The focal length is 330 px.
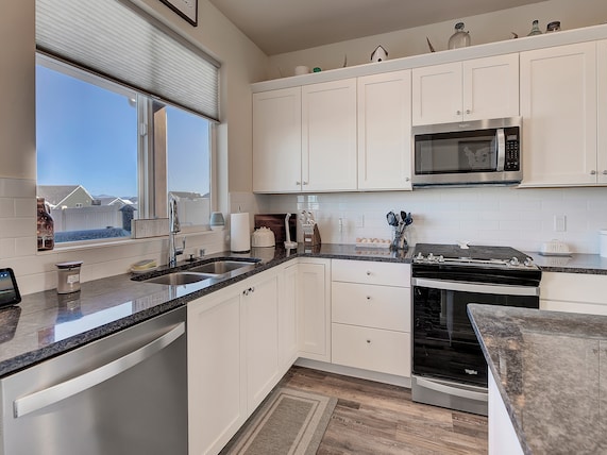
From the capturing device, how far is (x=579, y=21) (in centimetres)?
240

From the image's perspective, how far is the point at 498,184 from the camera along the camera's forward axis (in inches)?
93.4

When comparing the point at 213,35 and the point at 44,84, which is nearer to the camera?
the point at 44,84

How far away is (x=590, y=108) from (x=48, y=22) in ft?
10.1

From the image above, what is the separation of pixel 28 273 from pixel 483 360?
95.6 inches

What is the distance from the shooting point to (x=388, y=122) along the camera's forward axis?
2588 mm

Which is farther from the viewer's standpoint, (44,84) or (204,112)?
(204,112)

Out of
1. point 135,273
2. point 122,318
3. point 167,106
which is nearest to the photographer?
point 122,318

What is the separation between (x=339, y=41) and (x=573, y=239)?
254 cm

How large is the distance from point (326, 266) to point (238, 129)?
141 cm

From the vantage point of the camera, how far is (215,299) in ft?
5.17

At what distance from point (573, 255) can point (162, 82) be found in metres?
3.06

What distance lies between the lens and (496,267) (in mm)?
1994

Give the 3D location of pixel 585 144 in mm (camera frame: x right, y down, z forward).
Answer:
(1856, -551, 2155)

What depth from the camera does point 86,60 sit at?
1620 millimetres

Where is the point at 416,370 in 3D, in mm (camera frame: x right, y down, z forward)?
(760, 963, 2211)

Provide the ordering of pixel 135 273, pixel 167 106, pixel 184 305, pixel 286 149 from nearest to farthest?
pixel 184 305
pixel 135 273
pixel 167 106
pixel 286 149

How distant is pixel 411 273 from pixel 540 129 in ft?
4.35

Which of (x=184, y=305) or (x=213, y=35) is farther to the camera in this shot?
(x=213, y=35)

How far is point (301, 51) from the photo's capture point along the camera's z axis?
320cm

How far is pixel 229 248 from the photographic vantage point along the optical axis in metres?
2.73

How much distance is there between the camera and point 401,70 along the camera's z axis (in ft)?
8.30

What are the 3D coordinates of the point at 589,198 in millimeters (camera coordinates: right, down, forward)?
(2100, -216, 2401)
